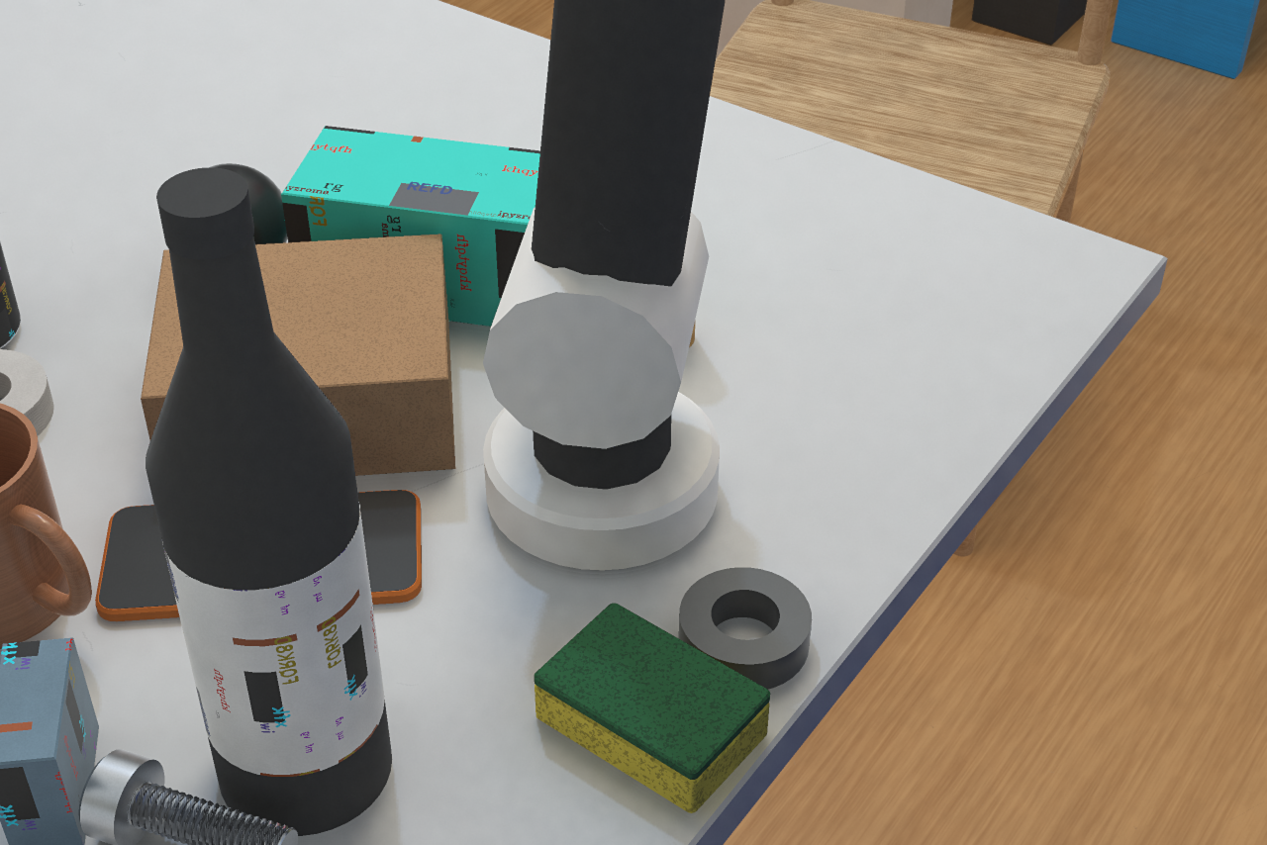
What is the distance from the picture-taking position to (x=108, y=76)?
125.6 centimetres

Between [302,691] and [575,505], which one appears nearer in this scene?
[302,691]

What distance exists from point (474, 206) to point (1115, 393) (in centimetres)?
158.0

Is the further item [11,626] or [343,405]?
[343,405]

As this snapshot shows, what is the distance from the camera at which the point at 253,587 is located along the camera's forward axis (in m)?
0.678

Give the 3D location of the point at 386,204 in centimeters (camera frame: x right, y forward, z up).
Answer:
(-13.6, 100.5, 12.0)

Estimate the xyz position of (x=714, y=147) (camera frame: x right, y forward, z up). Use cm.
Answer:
(5.2, 118.9, 17.9)

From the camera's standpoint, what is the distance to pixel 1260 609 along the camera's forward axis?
83.19 inches

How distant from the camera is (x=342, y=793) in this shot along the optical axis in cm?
77.0

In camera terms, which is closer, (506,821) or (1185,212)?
(506,821)

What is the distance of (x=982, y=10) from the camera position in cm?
314.1

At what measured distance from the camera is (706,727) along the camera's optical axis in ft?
2.574

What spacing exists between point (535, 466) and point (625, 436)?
74 millimetres

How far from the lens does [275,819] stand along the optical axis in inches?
30.35

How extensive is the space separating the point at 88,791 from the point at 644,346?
300mm

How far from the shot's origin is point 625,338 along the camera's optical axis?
0.808 m

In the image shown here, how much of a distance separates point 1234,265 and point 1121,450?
468 mm
